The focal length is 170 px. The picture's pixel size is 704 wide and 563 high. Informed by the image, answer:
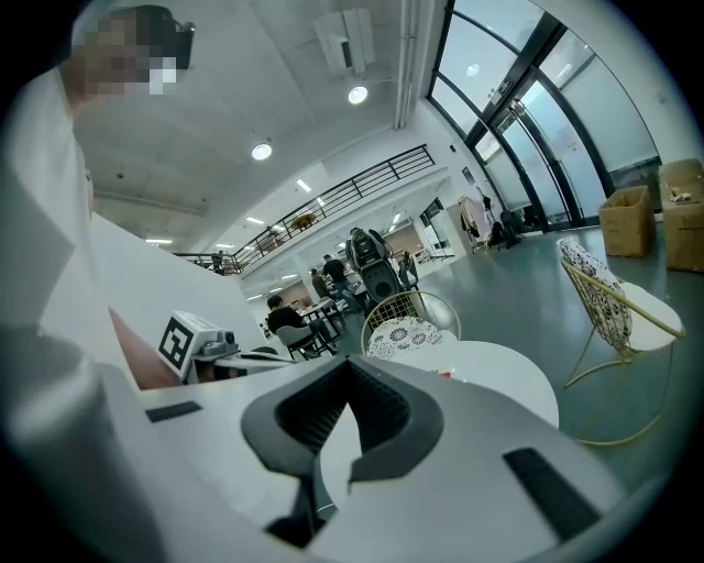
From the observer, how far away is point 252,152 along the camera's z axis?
10.847ft

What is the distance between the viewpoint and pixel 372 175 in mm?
4490

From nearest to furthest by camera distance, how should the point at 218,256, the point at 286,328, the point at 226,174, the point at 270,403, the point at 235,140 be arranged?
the point at 270,403
the point at 286,328
the point at 235,140
the point at 226,174
the point at 218,256

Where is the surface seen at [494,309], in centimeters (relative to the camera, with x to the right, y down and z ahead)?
(164.5, 38.1, 156.1)

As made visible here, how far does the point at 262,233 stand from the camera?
533.2cm

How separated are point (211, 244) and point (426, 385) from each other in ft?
25.112

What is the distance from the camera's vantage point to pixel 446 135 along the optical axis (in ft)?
10.276

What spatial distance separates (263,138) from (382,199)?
3.800 m

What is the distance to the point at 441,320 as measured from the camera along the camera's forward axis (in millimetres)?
2019

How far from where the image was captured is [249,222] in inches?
207.16

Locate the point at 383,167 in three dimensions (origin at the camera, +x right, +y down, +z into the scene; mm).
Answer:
(935, -3242, 4399)

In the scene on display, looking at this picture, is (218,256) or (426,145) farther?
(218,256)

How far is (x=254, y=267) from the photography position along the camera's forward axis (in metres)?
5.228

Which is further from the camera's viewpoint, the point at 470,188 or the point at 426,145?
the point at 426,145

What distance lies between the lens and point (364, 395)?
0.076 m

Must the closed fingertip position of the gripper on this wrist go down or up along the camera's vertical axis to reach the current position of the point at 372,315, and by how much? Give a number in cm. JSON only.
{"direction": "down", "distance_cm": 19.0}

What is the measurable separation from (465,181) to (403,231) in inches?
96.32

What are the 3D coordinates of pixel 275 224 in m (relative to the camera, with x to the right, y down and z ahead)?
(-2.600, -1.767, 5.263)

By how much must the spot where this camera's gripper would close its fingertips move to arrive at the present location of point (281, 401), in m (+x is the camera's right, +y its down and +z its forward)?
(-0.019, -0.008, -0.057)

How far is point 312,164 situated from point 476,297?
5.453 metres

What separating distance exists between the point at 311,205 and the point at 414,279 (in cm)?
422.9

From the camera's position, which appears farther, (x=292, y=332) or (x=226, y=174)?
(x=226, y=174)

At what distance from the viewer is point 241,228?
5290 mm

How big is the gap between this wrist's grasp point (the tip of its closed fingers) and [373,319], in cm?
97.1

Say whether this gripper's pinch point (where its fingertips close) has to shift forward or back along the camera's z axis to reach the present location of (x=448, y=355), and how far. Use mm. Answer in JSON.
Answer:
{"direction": "forward", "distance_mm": 288}

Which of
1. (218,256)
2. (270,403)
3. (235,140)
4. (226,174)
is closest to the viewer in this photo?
(270,403)

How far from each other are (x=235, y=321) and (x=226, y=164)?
437.6 cm
